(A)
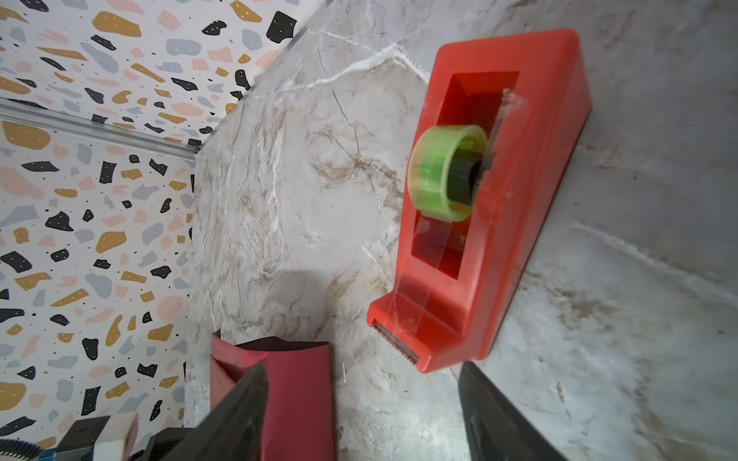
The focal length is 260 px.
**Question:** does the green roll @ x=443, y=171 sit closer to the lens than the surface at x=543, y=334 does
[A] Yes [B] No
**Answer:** A

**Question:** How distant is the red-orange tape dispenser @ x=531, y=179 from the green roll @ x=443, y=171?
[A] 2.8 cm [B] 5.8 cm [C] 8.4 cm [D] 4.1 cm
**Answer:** D

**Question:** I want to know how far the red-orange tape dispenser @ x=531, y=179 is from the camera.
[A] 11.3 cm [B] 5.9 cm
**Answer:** A

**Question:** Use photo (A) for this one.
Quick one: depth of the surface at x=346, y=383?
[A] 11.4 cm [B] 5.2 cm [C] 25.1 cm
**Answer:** C

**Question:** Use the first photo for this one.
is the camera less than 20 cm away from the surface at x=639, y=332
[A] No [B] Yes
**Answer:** B

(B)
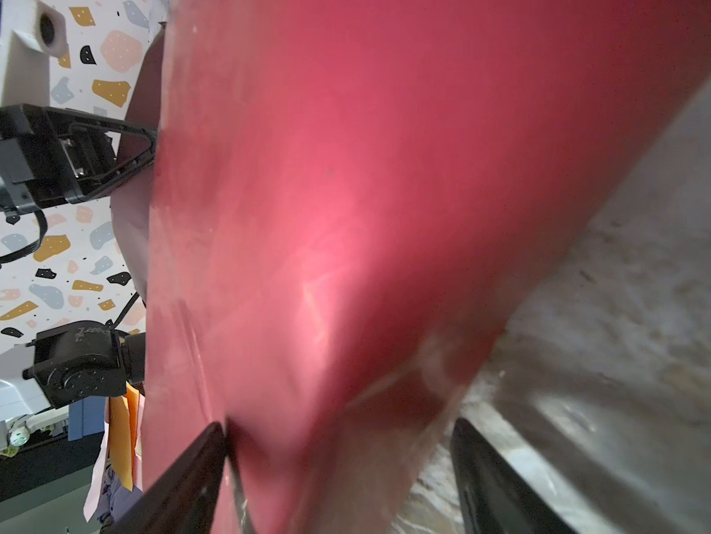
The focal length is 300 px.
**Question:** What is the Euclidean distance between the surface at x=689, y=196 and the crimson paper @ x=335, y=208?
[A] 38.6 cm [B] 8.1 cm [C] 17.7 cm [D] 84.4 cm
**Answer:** B

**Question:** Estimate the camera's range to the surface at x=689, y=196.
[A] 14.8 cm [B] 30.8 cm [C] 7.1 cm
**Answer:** C

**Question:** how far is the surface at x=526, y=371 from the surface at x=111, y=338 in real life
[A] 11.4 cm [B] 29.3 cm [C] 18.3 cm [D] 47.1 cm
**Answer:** D

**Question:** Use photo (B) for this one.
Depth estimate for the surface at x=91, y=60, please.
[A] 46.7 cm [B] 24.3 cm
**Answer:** A

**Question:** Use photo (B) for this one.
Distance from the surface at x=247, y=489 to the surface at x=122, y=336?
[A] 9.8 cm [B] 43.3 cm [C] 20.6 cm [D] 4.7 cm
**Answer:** B

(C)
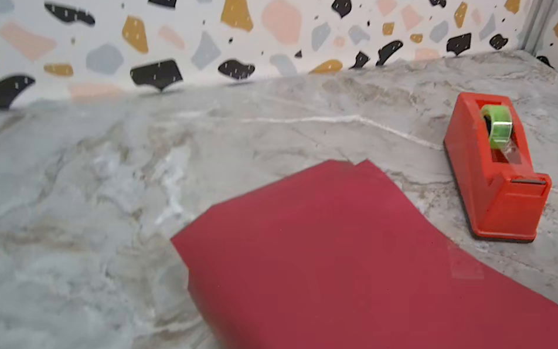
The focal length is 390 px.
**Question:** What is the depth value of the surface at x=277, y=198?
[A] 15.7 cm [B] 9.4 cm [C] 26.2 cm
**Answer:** C

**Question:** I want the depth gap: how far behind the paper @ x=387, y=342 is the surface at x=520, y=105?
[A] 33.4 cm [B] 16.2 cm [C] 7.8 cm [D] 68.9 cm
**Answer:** A

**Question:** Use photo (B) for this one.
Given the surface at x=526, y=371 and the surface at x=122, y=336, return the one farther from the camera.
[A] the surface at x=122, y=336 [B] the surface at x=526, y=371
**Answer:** A

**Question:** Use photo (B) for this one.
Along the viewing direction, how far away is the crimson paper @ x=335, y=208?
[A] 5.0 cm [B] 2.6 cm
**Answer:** A

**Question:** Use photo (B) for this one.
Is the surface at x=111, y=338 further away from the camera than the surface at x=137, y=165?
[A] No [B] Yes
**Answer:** B

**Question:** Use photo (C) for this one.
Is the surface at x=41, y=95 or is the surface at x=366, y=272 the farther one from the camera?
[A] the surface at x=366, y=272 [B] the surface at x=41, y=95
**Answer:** B

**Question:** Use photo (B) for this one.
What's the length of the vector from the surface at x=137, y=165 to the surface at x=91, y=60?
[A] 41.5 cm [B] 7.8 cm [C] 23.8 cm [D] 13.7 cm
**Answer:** A

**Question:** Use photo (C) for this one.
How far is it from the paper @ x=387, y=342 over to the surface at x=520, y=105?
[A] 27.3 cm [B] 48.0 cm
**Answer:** B

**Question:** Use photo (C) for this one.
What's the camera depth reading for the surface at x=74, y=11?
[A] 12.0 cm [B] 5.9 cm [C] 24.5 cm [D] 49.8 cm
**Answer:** D

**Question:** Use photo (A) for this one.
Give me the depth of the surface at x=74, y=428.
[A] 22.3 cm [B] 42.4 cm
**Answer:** A

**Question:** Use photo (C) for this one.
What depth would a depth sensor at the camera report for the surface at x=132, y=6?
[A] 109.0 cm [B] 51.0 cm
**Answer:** B

